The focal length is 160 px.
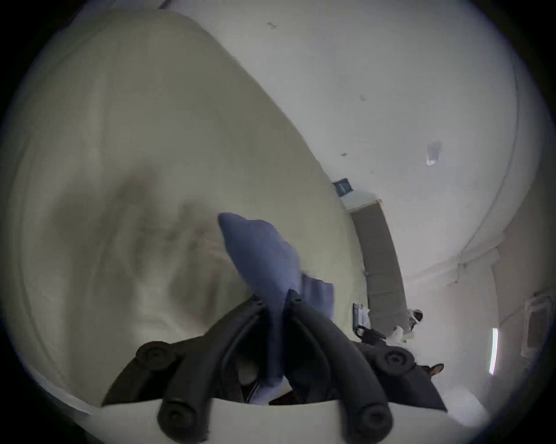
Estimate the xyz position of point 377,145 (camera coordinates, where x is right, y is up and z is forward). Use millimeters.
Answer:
(717, 557, 964)

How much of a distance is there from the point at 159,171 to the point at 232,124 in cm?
24.5

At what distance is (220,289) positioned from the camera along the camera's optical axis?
0.21m

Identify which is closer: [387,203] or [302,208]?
[302,208]

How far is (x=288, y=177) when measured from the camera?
52.8cm

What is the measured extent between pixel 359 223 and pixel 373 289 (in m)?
0.59

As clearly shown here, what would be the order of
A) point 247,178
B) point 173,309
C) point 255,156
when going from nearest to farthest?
point 173,309 → point 247,178 → point 255,156

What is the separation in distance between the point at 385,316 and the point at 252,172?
115.8cm

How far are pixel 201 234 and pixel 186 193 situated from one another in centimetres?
6.3

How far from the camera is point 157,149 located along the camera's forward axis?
0.18m

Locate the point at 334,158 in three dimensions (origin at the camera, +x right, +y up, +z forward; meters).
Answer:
(0.413, 0.471, 1.106)

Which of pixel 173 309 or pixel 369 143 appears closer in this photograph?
pixel 173 309

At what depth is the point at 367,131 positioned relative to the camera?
0.89 m

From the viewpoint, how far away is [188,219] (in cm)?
19.9

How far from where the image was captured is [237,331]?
0.07 m

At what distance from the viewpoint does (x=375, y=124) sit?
32.90 inches

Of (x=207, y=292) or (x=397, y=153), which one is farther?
(x=397, y=153)

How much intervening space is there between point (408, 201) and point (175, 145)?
193.0 cm

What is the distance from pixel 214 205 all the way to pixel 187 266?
10.6cm

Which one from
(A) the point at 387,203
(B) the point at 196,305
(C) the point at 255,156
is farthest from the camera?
(A) the point at 387,203

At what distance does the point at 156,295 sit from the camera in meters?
0.13

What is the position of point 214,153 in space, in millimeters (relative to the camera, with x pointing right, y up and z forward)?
(-118, 128, 271)

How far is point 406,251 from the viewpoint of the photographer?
234.4 cm
